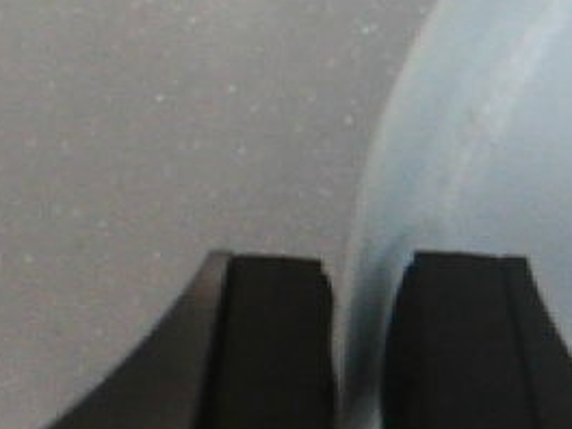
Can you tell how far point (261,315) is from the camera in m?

0.103 meters

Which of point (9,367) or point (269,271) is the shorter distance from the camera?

point (269,271)

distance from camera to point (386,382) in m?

0.107 meters

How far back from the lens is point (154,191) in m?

0.130 meters

